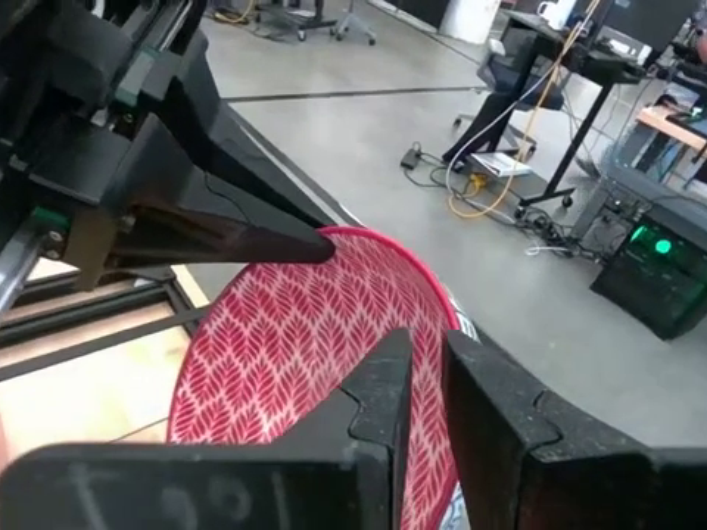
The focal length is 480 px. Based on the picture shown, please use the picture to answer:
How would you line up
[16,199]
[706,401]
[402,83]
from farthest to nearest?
1. [402,83]
2. [706,401]
3. [16,199]

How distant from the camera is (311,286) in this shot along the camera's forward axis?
197 millimetres

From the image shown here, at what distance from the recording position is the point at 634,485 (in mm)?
38

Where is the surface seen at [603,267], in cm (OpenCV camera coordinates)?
(115.1, 1.0, 215.5)

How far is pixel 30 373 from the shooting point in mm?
515

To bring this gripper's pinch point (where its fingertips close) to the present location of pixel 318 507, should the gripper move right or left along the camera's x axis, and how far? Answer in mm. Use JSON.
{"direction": "left", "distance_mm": 18}

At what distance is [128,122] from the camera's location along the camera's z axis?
0.494 feet

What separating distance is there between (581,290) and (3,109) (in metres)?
2.397

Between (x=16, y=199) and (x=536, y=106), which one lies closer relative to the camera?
(x=16, y=199)

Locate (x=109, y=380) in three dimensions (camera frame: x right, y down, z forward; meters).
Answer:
(-0.265, 0.126, 0.532)

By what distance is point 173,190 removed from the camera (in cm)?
14.7

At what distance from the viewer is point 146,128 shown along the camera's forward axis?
14.3 centimetres

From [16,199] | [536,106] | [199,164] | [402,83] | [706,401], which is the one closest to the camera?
[16,199]

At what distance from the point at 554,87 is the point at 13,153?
103.85 inches

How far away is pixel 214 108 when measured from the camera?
6.73 inches

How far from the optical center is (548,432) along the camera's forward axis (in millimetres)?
61

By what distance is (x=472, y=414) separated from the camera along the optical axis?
8.2 centimetres

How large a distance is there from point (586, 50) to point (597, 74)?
0.115m

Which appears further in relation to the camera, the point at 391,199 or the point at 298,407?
the point at 391,199

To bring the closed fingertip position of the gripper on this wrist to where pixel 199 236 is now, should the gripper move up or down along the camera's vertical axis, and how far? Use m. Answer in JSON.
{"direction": "up", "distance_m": 0.029}

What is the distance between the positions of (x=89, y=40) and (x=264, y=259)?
0.084 m

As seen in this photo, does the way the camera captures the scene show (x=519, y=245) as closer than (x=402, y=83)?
Yes

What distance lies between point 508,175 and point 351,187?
876 mm

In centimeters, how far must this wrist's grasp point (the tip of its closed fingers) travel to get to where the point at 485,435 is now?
3.4

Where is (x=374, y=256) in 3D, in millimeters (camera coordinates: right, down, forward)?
(8, -3, 186)

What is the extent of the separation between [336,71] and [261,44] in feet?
2.212

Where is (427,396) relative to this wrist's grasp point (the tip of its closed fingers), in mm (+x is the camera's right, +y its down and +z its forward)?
(13, 32, 76)
